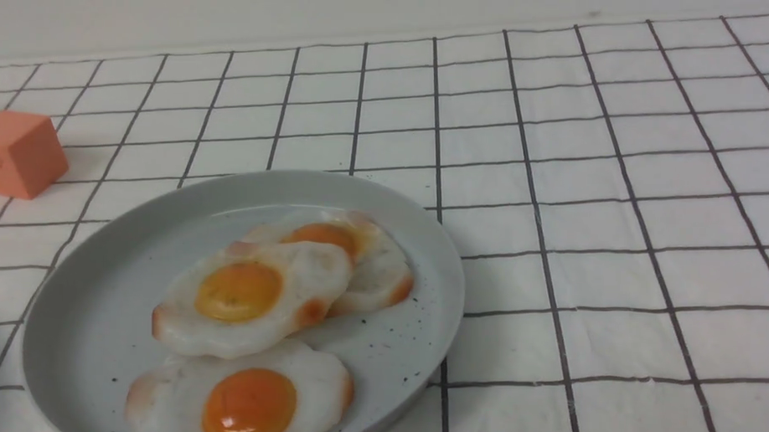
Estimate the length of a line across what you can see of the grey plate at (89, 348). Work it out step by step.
True size ≈ 18.2 cm
Edge pixels: (21, 363), (463, 295)
Size in the image = √((463 − 21)² + (363 − 295)²) = 447 px
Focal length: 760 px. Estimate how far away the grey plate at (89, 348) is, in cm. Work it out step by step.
Distance from the camera = focal length × true size ÷ size in the image = 760 × 18.2 ÷ 447 = 30.9 cm
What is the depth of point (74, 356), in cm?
32.8
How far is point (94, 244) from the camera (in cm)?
36.4
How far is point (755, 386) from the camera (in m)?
0.289
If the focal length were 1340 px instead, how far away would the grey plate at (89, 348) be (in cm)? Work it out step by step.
Distance from the camera = focal length × true size ÷ size in the image = 1340 × 18.2 ÷ 447 = 54.6 cm
